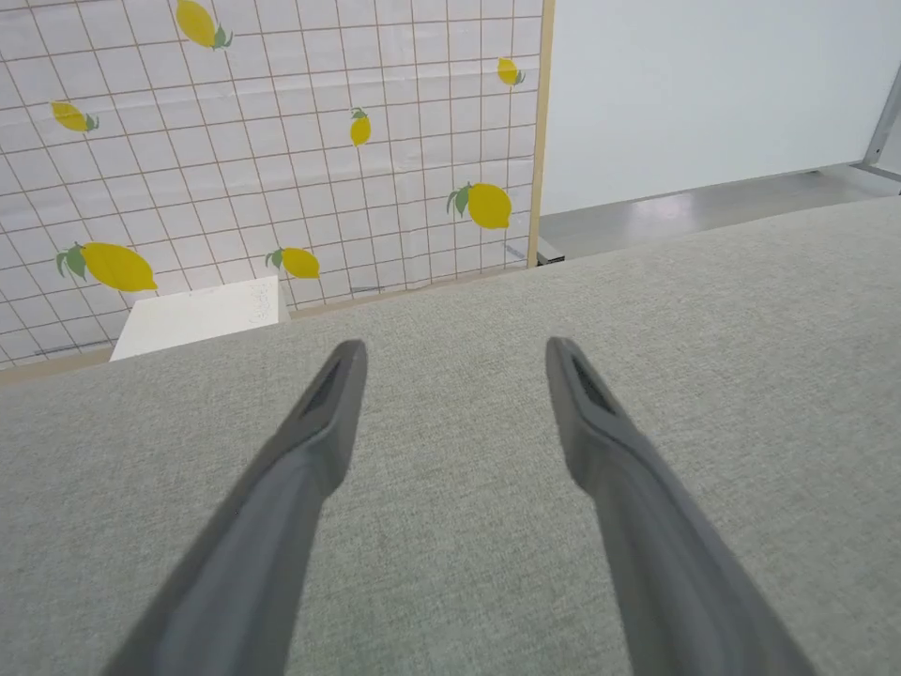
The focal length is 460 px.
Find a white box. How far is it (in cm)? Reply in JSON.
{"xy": [203, 315], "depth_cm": 67.6}
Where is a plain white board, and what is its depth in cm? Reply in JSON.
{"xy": [714, 84], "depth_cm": 101.3}
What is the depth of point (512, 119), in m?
0.731
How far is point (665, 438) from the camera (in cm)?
17.7
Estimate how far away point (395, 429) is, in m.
0.189
